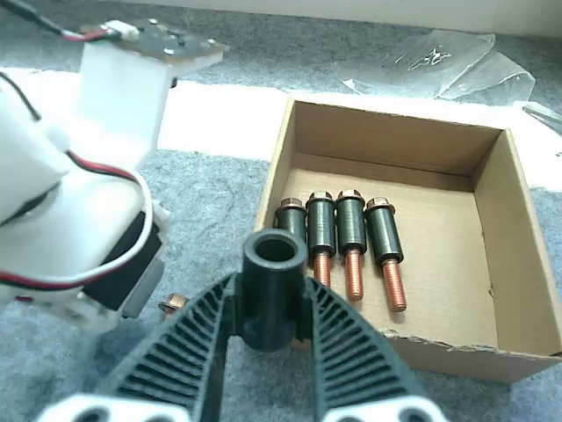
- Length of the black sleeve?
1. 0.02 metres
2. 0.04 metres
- 2. 0.04 metres
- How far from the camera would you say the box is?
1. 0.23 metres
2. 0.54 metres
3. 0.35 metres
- 1. 0.23 metres
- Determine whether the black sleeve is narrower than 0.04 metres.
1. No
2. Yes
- 2. Yes
